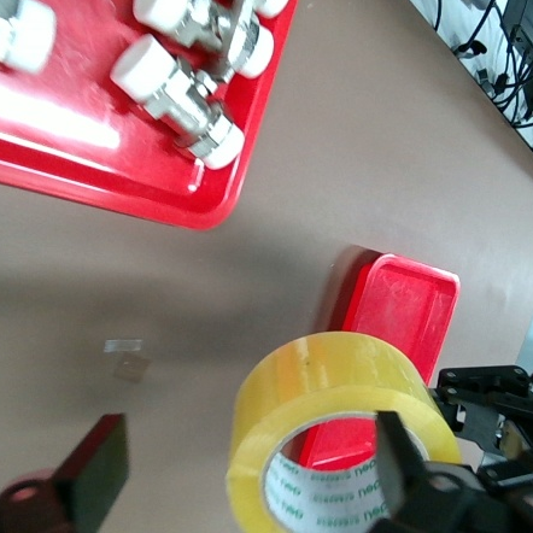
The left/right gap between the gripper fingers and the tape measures 3.4cm right.
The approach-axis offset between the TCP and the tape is 6.8cm.
